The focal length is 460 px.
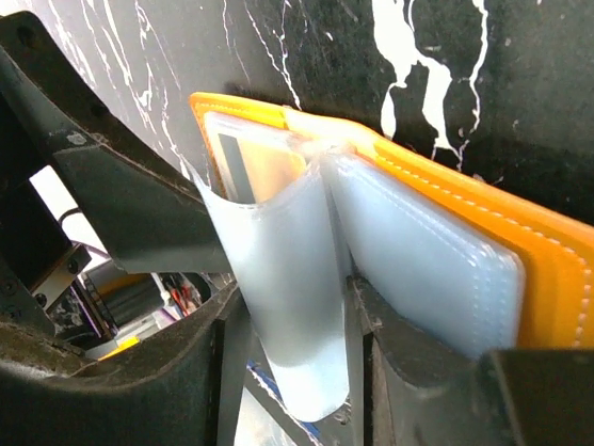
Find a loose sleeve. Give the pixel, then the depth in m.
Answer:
(289, 270), 0.119 m

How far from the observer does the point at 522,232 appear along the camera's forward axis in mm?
77

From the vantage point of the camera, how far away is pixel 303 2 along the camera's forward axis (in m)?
0.115

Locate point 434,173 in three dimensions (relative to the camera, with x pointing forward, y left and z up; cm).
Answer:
(9.4, -2.9, 1.0)

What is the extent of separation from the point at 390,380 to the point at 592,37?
0.194ft

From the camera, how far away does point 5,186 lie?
16.0 cm

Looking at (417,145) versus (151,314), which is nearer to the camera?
(417,145)

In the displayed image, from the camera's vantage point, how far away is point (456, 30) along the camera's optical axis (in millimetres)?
84

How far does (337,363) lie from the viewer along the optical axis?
145 mm

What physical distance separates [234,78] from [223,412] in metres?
0.109

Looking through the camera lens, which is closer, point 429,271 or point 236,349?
point 429,271

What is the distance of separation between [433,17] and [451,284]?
5.1cm

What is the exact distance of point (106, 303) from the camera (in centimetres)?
39.1

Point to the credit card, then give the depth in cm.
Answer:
(242, 169), 16.0 cm

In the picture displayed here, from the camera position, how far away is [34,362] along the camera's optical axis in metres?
0.110

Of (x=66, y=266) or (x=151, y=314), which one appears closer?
(x=66, y=266)

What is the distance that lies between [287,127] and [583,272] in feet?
0.295

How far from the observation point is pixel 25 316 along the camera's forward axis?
0.522 ft

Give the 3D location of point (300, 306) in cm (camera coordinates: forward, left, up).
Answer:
(12.6, -0.1, -2.3)
